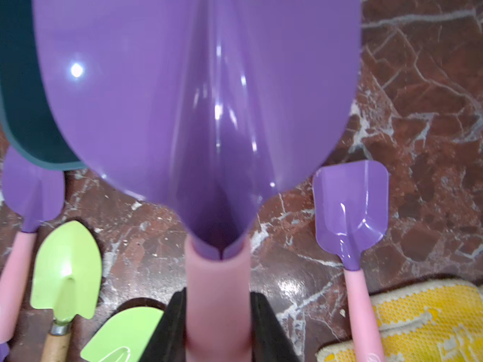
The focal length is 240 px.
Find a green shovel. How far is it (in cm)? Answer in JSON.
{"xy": [66, 284], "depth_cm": 26.9}
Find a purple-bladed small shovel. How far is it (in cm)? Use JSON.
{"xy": [352, 186], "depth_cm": 23.0}
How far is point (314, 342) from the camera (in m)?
0.257
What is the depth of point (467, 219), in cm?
24.3
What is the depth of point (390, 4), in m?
0.238
